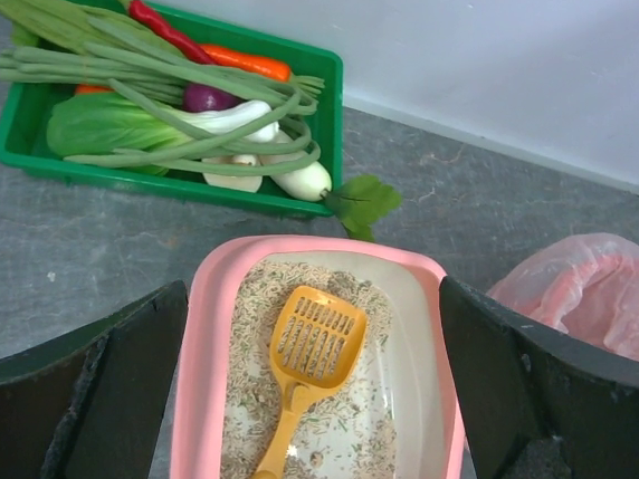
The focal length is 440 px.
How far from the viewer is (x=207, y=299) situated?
397 millimetres

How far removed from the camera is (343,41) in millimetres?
593

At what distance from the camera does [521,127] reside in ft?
2.394

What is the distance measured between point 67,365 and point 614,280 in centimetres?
50.7

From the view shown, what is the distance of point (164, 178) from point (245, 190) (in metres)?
0.094

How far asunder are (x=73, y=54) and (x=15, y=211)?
0.597ft

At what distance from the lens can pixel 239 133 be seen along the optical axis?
45.1cm

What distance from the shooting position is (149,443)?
0.116m

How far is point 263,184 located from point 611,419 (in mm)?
515

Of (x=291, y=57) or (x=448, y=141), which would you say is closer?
(x=291, y=57)

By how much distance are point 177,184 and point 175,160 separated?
3.2 cm

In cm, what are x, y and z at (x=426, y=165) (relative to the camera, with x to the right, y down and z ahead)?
(16.6, -11.5, 68.0)

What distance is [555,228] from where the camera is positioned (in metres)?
0.731

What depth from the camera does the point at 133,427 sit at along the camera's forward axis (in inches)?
4.16

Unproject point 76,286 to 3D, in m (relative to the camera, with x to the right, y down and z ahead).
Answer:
(-0.260, 0.050, 0.466)

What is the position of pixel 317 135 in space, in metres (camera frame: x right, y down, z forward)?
(-0.002, -0.140, 0.588)

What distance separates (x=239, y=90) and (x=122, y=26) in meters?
0.156

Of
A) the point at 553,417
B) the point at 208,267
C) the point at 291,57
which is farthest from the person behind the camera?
the point at 291,57

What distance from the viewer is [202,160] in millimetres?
480

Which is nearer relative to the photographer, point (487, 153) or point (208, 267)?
point (208, 267)

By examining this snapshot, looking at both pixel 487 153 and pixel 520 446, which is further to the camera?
pixel 487 153

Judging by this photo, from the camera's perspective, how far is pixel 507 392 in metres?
0.097

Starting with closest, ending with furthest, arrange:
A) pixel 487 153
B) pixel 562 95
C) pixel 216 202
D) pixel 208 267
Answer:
pixel 208 267 < pixel 216 202 < pixel 562 95 < pixel 487 153
